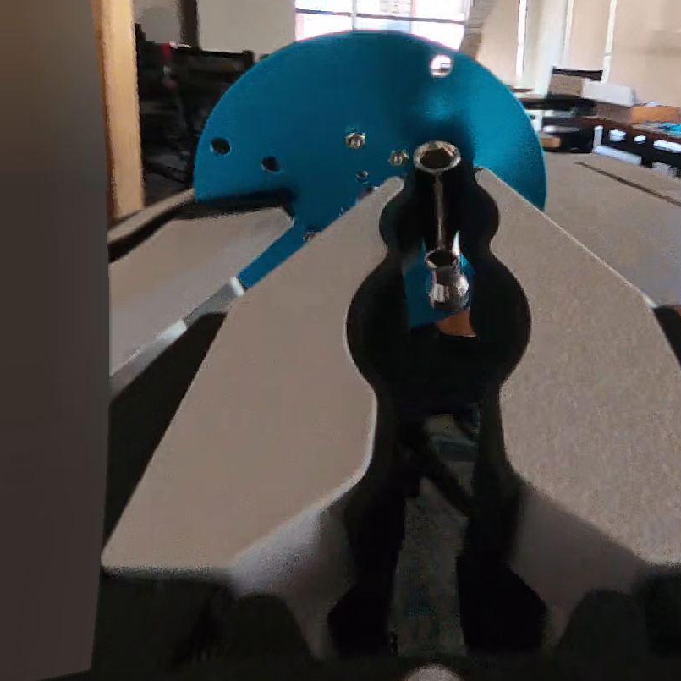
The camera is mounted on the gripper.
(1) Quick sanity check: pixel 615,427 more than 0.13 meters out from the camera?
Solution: no
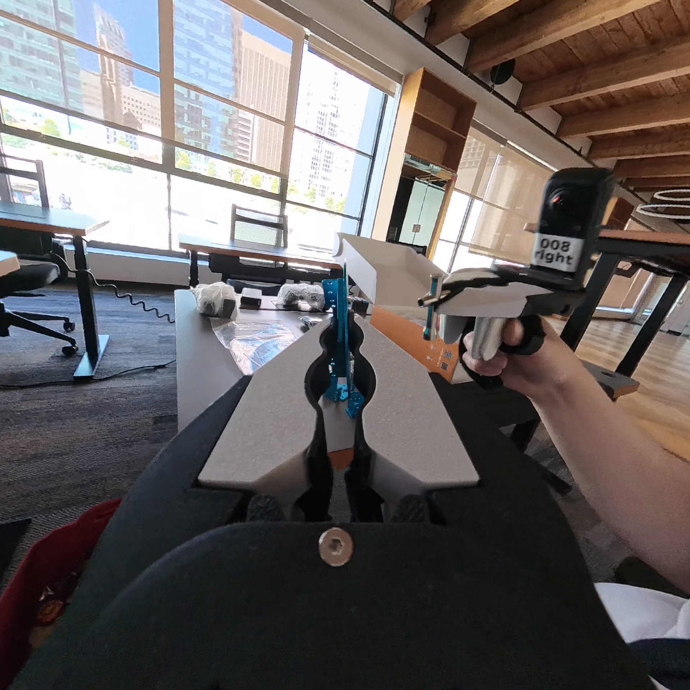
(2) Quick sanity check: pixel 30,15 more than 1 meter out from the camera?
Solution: yes
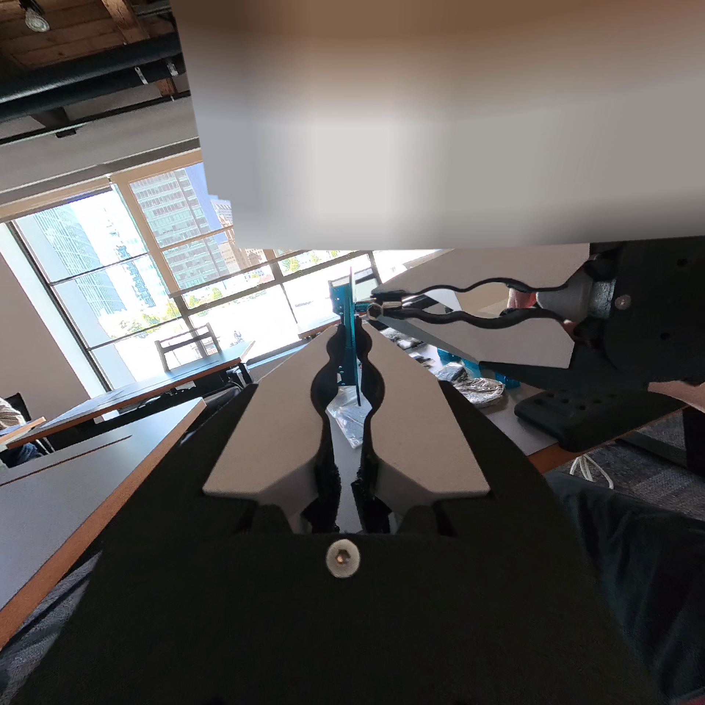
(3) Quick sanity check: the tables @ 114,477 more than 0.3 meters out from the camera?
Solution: yes
